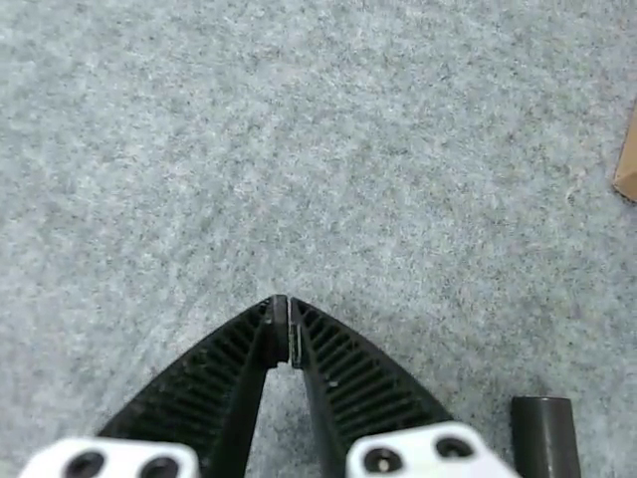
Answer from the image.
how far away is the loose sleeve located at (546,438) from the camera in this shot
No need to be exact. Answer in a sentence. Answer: The camera's distance to the loose sleeve located at (546,438) comes out to 0.14 meters.
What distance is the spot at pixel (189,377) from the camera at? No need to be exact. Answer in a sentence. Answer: From where the picture was taken, the spot at pixel (189,377) is about 0.10 meters away.
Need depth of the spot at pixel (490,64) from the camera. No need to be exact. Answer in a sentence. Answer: The spot at pixel (490,64) sits 0.19 meters from the camera.
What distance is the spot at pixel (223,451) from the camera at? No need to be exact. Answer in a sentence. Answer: Seen from the camera, the spot at pixel (223,451) lies at a depth of 0.08 meters.
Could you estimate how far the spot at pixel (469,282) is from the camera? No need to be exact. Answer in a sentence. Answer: Measured from the camera, the spot at pixel (469,282) is 0.16 meters away.
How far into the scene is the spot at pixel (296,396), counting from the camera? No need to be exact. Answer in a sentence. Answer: Relative to the camera, the spot at pixel (296,396) sits at a depth of 0.15 meters.
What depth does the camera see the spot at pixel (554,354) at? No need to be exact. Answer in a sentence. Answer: Seen from the camera, the spot at pixel (554,354) lies at a depth of 0.16 meters.
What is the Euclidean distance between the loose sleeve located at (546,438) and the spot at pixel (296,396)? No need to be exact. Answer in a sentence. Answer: The spot at pixel (296,396) lies at a distance from the loose sleeve located at (546,438) of about 0.08 meters.
